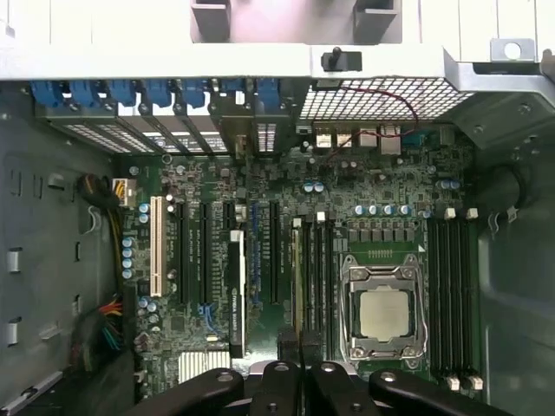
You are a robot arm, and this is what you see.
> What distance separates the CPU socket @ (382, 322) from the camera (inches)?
12 inches
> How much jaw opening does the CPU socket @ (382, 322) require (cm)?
7 centimeters
